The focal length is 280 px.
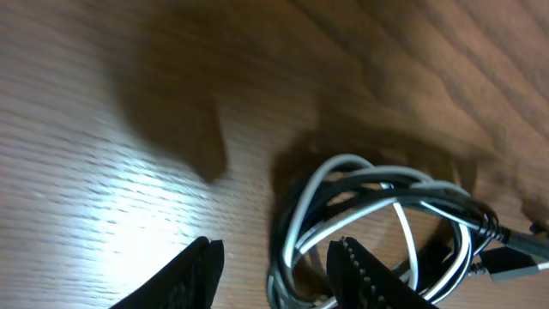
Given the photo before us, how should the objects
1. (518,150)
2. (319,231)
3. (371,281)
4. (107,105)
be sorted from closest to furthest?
1. (371,281)
2. (107,105)
3. (319,231)
4. (518,150)

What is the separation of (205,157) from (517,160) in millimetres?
178

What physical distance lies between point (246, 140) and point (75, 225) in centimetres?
7.2

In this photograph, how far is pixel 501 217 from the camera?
182 mm

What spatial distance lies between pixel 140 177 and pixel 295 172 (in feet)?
0.203

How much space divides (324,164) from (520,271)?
119mm

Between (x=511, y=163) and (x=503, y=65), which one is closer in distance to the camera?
(x=503, y=65)

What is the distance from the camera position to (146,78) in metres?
0.090

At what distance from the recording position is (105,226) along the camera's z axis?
0.108 m

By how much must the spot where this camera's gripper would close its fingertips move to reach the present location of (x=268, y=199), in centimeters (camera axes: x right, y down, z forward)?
(-0.3, -1.4, 2.8)

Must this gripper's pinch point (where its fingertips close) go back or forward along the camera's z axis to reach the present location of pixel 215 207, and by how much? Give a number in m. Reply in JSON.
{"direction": "forward", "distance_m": 0.023}

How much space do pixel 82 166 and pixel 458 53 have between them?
157mm

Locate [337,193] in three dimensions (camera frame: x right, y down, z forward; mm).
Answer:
(25, 16, 115)

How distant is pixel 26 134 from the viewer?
0.087 meters

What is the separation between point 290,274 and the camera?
0.363 ft

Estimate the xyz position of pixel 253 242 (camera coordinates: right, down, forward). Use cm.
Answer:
(-1.1, 4.1, 13.2)

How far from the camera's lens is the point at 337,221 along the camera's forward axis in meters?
0.110

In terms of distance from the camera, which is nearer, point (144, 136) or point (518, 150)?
point (144, 136)

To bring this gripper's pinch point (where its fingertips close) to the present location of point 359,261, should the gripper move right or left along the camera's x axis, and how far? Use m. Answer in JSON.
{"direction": "right", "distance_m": 0.024}

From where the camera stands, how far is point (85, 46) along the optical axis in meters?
0.082

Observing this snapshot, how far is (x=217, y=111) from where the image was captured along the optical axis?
10.1cm

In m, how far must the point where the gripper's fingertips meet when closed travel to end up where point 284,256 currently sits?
0.014

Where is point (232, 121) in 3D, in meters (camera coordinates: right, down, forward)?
(-0.016, -0.012, 0.105)

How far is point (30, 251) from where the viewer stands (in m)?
0.103

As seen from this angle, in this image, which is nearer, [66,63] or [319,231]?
[66,63]

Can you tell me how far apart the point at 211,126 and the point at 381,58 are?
7.2 cm

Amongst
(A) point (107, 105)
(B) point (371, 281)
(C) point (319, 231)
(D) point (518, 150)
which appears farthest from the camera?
(D) point (518, 150)
